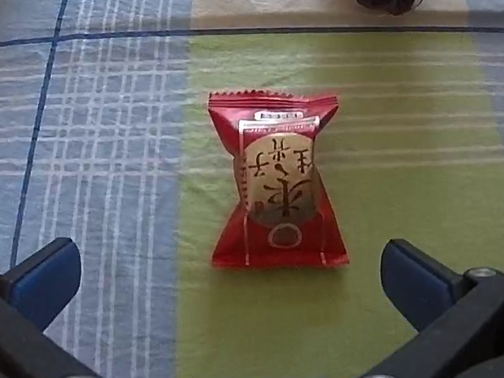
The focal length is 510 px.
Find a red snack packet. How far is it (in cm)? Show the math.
Location: (280, 221)
Edge pixels: (276, 93), (280, 266)
Size in the image = √((280 − 276)² + (266 − 93)²) = 173 px
Physical size ≈ 6.6 cm
Depth = focal length × physical size / size in the image = 510 × 6.6 / 173 = 19.5 cm
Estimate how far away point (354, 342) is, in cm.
17.1
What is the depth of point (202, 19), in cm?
24.8
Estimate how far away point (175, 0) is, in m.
0.254
